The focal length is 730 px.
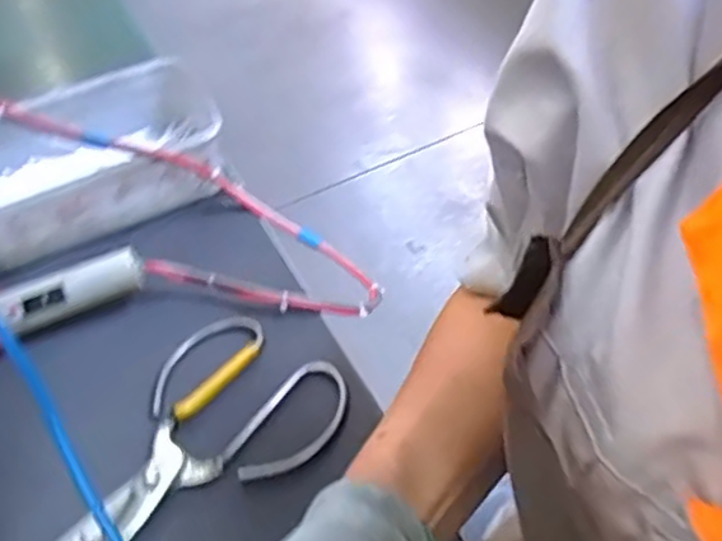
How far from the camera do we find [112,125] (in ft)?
2.21

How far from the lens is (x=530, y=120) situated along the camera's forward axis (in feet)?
0.83

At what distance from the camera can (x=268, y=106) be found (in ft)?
6.78

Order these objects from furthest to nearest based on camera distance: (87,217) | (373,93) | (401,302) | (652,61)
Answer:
(373,93) > (401,302) > (87,217) > (652,61)

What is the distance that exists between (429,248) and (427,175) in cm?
25.4

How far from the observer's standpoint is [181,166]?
1.893 ft

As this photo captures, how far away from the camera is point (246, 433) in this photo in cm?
44.8

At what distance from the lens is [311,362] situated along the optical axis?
0.48 meters

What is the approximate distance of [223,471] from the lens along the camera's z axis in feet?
1.43

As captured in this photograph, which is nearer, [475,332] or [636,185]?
[636,185]

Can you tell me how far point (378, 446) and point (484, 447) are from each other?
5.1 cm

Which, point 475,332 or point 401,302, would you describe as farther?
point 401,302

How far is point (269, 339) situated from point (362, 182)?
129.0cm

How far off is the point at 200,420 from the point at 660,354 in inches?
12.27

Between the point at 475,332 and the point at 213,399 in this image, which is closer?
the point at 475,332

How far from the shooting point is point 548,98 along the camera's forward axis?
24.9 cm

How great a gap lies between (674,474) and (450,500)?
125 mm

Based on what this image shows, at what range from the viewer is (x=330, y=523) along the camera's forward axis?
0.932 feet

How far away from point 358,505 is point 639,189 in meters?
0.16

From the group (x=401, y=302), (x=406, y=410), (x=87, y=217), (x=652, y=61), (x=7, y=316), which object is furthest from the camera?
(x=401, y=302)

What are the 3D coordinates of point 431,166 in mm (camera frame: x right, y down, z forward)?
(168, -257, 1782)

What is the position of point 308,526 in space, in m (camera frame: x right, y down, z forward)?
(-0.020, 0.097, 0.286)

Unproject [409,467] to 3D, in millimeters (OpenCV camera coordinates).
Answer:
(20, 82, 317)
